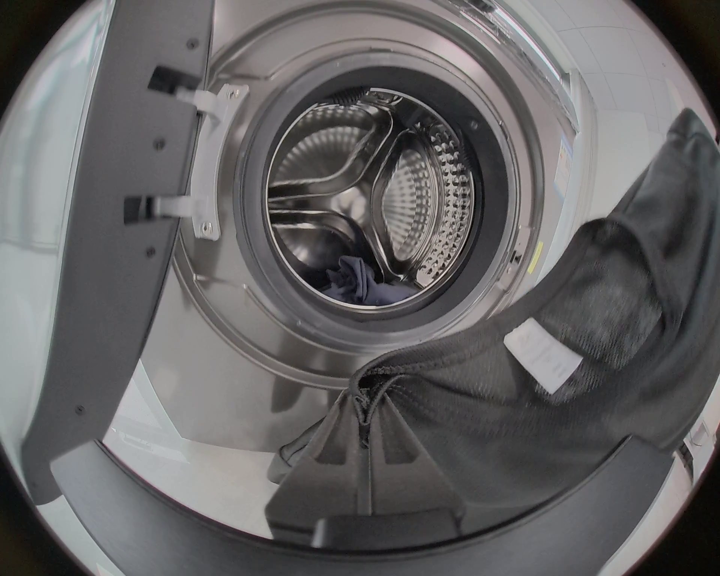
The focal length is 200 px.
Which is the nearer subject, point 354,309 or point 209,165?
point 209,165

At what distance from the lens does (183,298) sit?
0.149m

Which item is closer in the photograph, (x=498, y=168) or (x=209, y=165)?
(x=209, y=165)

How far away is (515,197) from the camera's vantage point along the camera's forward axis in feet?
0.642

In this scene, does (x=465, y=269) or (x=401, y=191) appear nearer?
(x=465, y=269)

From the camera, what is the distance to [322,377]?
237 mm

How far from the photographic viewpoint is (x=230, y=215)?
0.139 meters

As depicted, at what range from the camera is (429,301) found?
293 millimetres

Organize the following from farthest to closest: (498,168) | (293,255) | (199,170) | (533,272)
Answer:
(293,255) > (533,272) > (498,168) > (199,170)

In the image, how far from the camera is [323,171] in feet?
1.255

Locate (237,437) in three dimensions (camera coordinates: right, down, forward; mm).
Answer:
(-211, 260, 250)

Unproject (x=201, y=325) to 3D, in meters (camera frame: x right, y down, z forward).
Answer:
(-0.163, 0.040, 0.165)

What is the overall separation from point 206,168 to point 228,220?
4.8 cm

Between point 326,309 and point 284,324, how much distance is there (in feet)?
0.219

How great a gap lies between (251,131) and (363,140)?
1.174ft

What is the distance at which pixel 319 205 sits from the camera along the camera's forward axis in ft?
1.342

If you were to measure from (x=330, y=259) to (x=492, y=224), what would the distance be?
355 millimetres

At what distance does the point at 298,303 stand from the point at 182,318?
129 mm

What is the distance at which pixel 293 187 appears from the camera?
38.3 cm

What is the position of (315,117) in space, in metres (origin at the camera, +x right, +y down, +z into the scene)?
(-0.097, -0.376, 0.340)

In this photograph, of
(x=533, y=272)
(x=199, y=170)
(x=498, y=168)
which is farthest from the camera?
(x=533, y=272)

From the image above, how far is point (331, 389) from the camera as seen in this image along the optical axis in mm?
241

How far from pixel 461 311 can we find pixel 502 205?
0.502 feet
